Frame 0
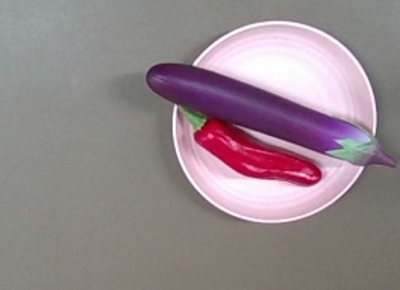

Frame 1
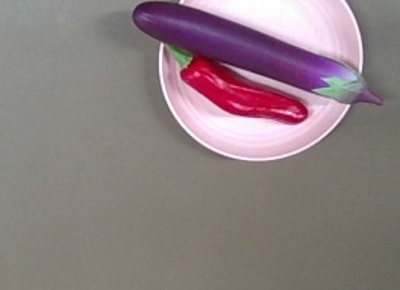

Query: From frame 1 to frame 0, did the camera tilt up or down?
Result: up
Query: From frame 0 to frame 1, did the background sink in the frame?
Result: no
